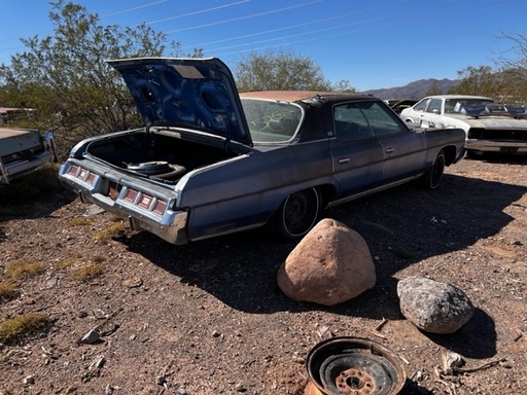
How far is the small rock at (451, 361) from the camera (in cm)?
257.2
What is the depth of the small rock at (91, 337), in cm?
278.3
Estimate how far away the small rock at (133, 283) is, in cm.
352.4
